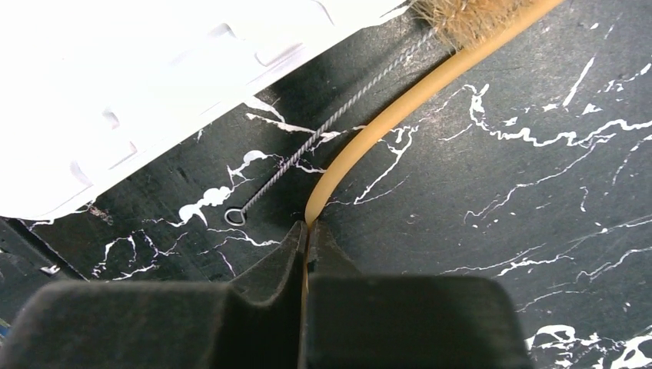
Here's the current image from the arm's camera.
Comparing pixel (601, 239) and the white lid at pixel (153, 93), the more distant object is pixel (601, 239).
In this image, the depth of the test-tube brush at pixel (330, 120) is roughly 12.8 cm.
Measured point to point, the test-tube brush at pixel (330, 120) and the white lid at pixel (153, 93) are 6.4 cm apart.
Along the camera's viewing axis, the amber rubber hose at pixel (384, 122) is 12.7 cm out.
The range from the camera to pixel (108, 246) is 16.0 cm.
